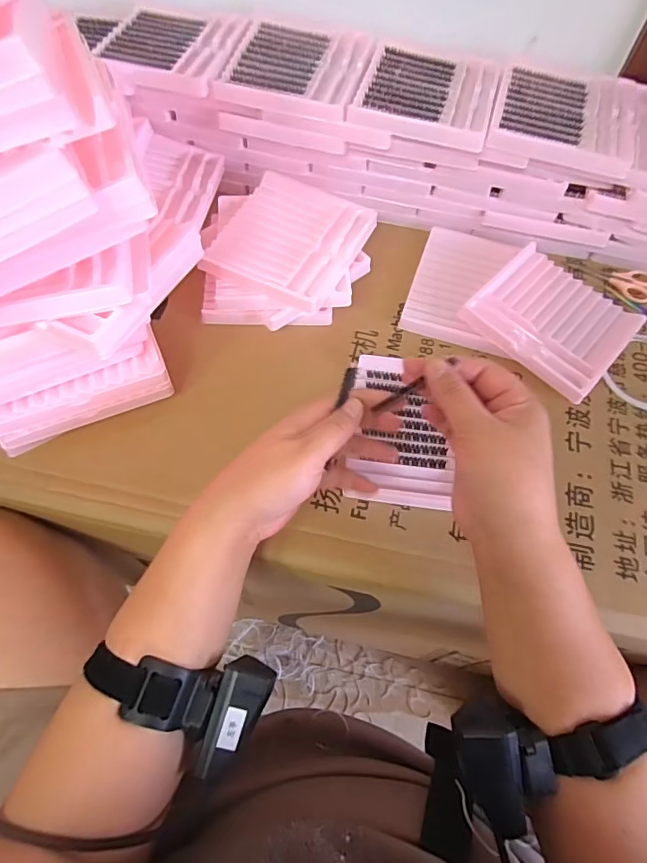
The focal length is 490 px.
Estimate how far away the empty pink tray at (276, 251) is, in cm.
49.5
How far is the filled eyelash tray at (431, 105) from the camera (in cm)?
49.9
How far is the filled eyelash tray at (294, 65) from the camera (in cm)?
50.2
